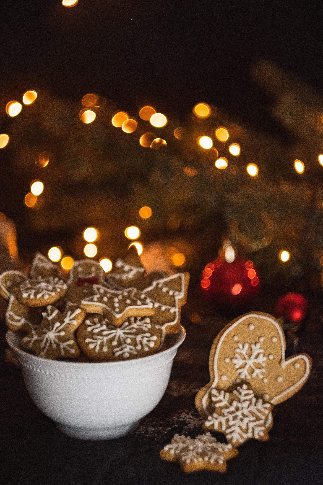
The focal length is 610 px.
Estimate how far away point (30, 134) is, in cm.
79.7
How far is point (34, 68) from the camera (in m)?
0.866
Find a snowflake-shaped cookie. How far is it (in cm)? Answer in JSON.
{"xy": [117, 338], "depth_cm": 46.4}
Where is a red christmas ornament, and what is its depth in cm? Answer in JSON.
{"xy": [230, 281], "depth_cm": 70.0}
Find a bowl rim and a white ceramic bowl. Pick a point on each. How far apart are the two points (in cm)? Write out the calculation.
Bowl rim: pixel (97, 363), depth ≈ 43.8 cm
White ceramic bowl: pixel (96, 389), depth ≈ 44.8 cm
Gap across the image ≈ 2.1 cm
Depth gap = 44.8 - 43.8 = 1.0 cm
Distance = sqrt(gap across the image^2 + depth gap^2) = sqrt(2.1^2 + 1.0^2) = 2.3 cm
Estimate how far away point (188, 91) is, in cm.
95.7
